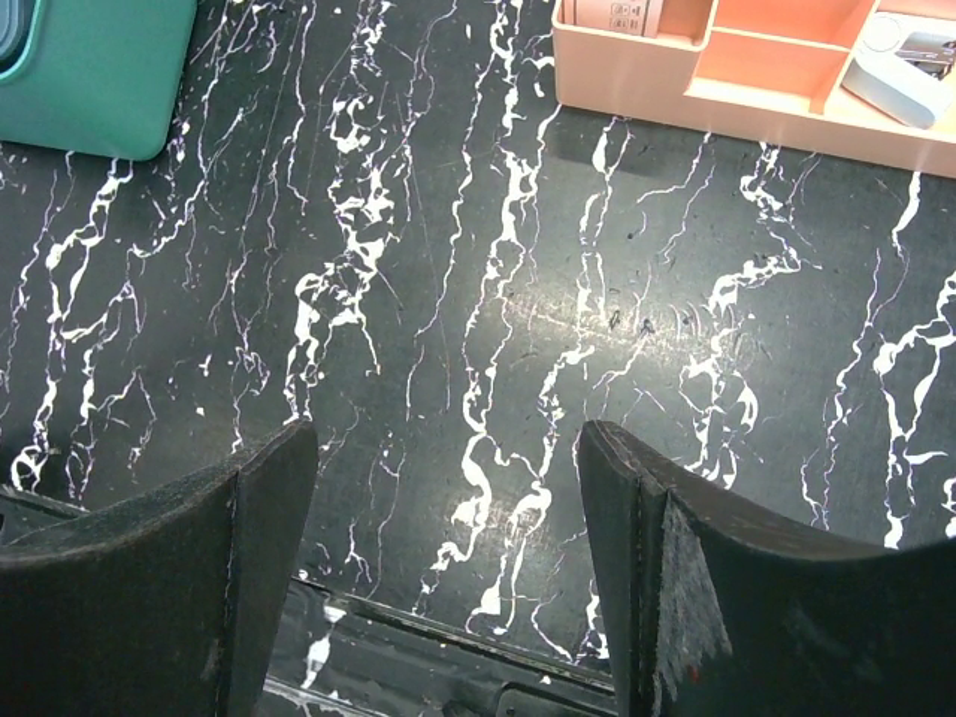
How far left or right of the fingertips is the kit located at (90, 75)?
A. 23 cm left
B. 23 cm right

A

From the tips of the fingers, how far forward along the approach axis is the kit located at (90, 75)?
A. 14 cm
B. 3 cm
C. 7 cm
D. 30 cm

D

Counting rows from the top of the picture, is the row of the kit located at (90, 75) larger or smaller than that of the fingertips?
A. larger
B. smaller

B

